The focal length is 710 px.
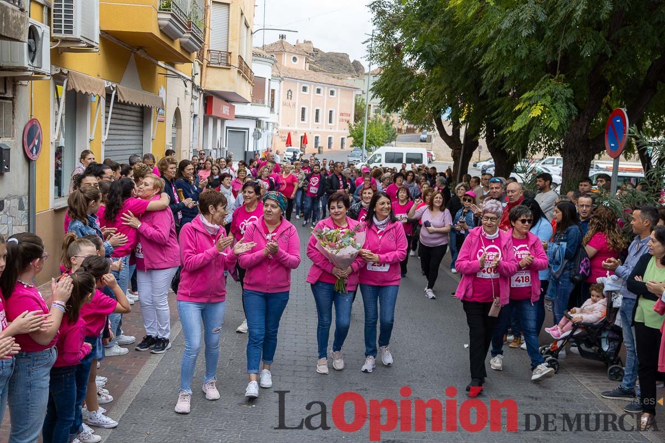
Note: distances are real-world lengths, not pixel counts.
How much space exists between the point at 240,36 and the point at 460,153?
33.8 ft

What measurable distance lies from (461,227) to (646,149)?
3080mm

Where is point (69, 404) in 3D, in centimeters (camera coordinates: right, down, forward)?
(-175, 122, 473)

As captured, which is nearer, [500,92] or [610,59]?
[610,59]

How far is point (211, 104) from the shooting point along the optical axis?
30.1m

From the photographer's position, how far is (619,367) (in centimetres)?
751

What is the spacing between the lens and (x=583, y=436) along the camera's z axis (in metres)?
5.97

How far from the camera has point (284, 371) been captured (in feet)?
23.8

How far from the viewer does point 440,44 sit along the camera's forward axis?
17172mm

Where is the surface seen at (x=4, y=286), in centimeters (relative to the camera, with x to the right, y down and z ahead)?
(-191, 38, 413)

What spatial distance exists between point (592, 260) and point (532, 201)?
3.24ft

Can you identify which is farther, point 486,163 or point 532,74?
point 486,163

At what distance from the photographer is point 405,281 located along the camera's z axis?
1278 cm

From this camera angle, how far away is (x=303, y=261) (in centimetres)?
1441

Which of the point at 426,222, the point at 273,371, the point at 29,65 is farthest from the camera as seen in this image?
the point at 426,222

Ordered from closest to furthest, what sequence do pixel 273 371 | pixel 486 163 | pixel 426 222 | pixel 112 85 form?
pixel 273 371, pixel 426 222, pixel 112 85, pixel 486 163

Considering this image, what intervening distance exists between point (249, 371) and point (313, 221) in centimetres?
1389

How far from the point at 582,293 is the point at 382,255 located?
9.13ft

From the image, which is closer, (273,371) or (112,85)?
(273,371)

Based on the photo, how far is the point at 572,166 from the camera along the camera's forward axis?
13.5m

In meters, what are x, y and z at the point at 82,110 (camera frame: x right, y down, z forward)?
(-4.67, -2.08, 13.24)

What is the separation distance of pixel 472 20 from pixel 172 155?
7205mm

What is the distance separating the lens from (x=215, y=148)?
117 feet
